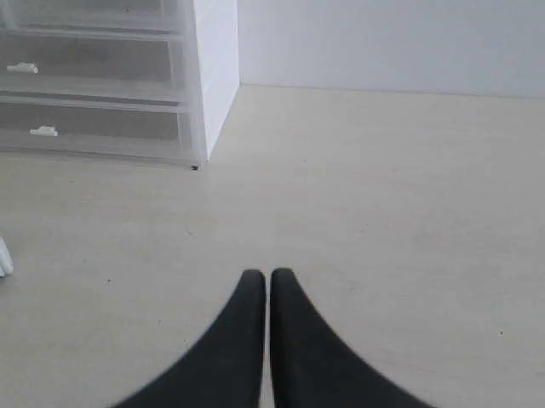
[request] What is the Euclidean distance between pixel (x=68, y=218) and pixel (x=319, y=297), in millimetres?
[reply] About 248 millimetres apart.
[request] Which is the more faraway one, pixel (x=72, y=347) or pixel (x=68, y=218)?
[reply] The more distant is pixel (x=68, y=218).
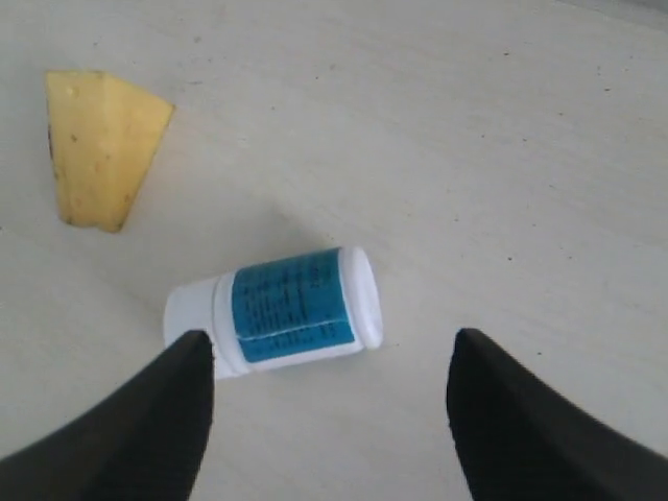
[request] What is the Euclidean distance between pixel (x=566, y=56) and pixel (x=395, y=22), in millimetres?
[reply] About 80 millimetres apart.
